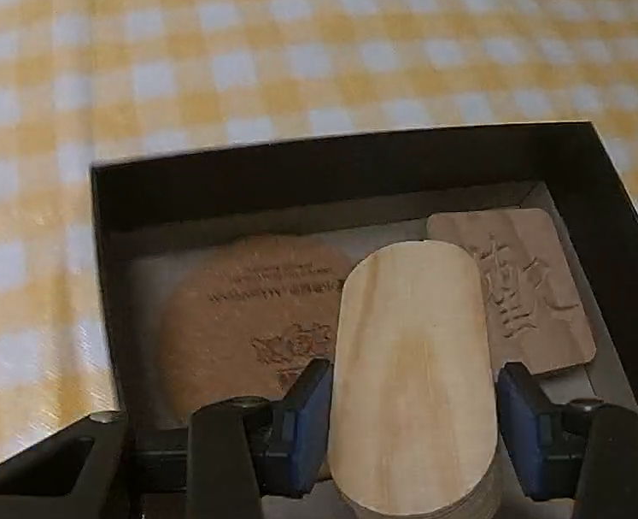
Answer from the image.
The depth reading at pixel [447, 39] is 338 mm.
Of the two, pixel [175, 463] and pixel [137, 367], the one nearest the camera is pixel [175, 463].
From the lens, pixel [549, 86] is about 339 mm away.
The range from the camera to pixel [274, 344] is 239 mm.
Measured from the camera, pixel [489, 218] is 269 mm away.
